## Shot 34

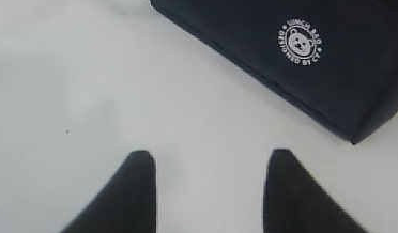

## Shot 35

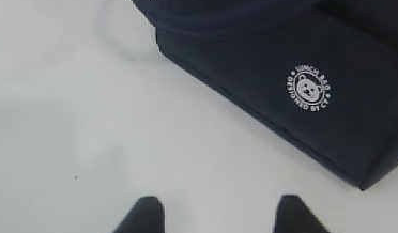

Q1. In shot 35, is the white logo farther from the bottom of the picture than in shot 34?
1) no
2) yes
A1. 1

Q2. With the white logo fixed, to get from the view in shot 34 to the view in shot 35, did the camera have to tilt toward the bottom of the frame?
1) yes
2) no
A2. 2

